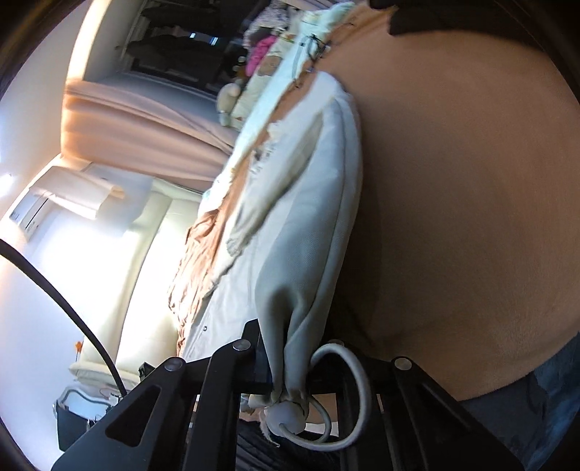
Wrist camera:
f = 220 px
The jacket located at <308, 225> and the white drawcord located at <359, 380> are 64 millimetres apart.
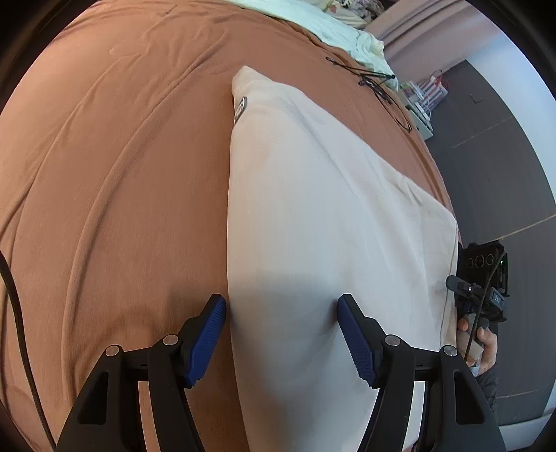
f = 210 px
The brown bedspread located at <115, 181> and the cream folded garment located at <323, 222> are 126 millimetres apart.
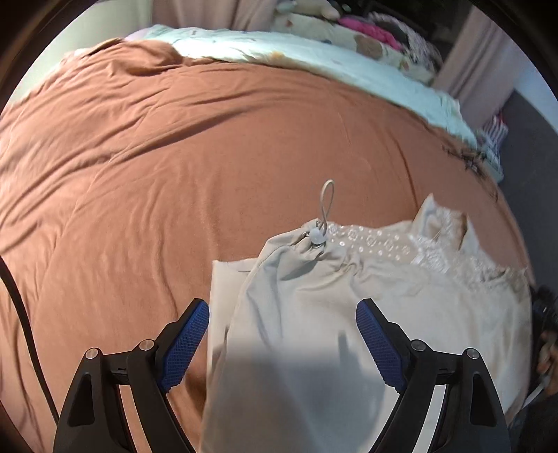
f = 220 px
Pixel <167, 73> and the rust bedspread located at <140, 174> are 403 millimetres apart.
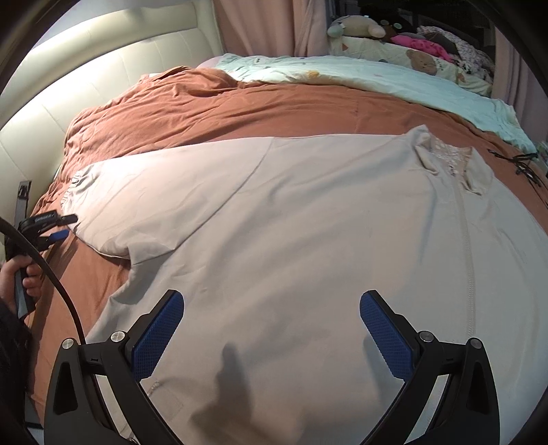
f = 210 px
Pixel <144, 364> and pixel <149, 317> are 22 millimetres apart.
